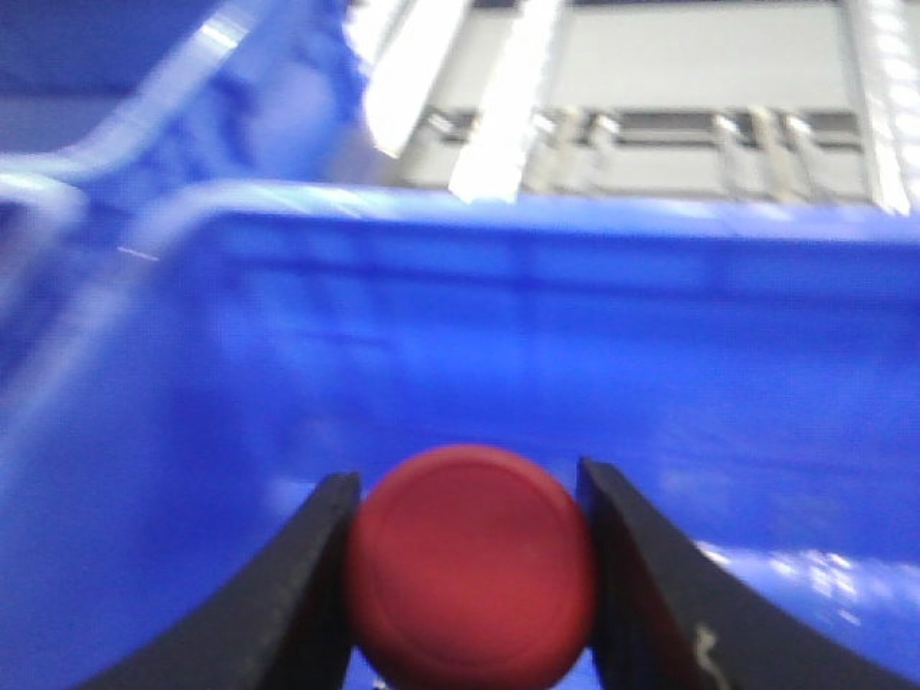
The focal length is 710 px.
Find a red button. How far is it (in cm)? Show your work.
Location: (470, 575)
Edge pixels: (347, 567), (594, 567)
Span in the image = 594 - 347 = 247 px
Physical span ≈ 3.5 cm
Depth = focal length · physical span / span in the image = 710 · 3.5 / 247 = 10.1 cm
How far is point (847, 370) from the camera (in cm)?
28.3
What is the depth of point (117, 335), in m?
0.254
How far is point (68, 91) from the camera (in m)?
0.685
